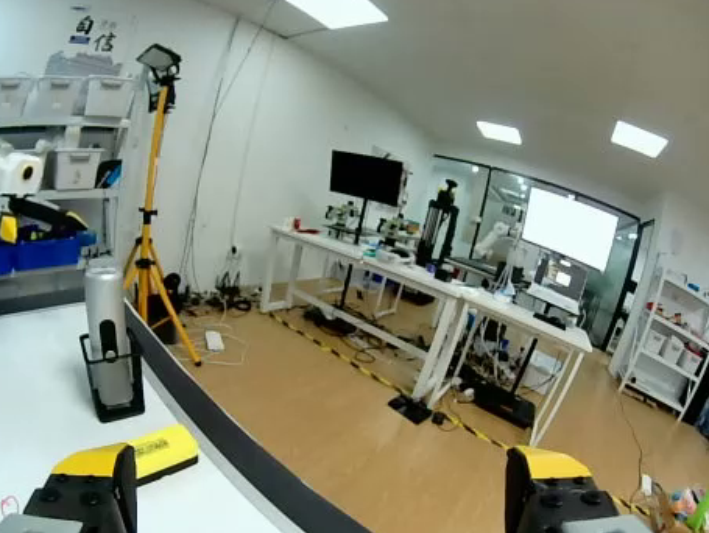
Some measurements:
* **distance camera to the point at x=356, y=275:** 161.1 inches
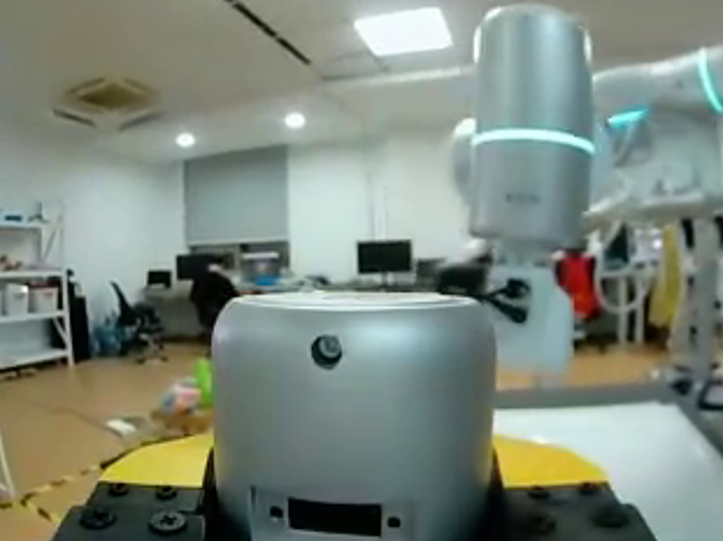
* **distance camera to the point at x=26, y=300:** 155.3 inches
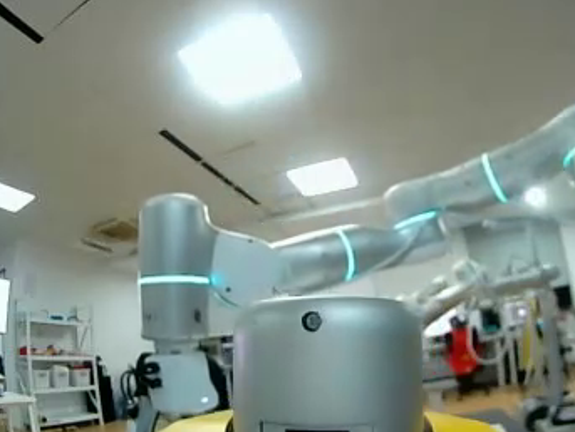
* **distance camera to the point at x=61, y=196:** 130.3 inches
